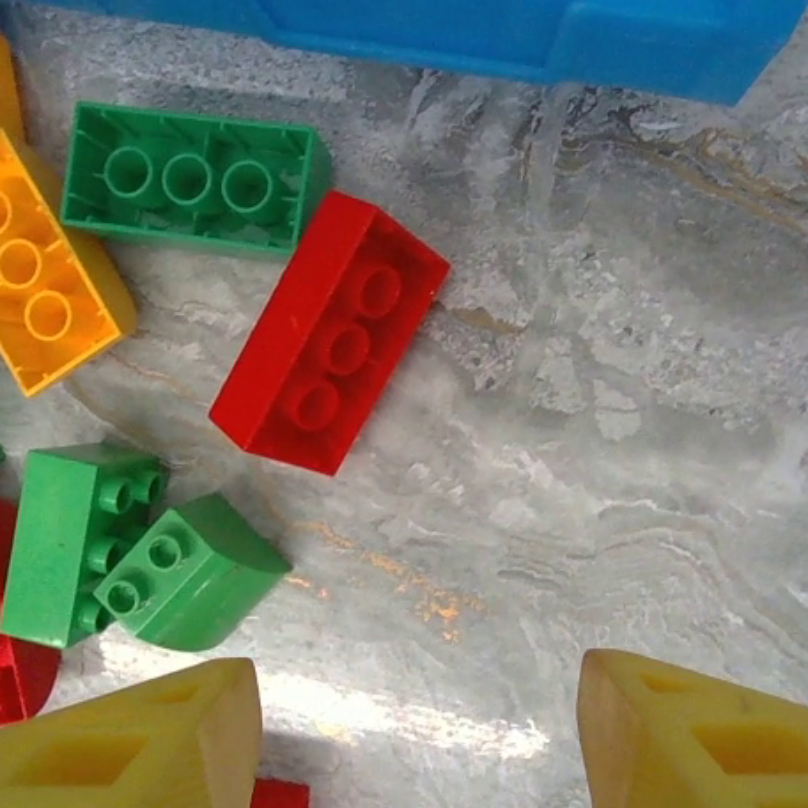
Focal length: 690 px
If this photo were flipped top-to-bottom, which side of the red lego at 358,287 would the orange lego at 50,296 be on: left or right? Left.
If you cut the photo vertically between the orange lego at 50,296 and the red lego at 358,287, would the red lego at 358,287 be on the left-hand piece? No.
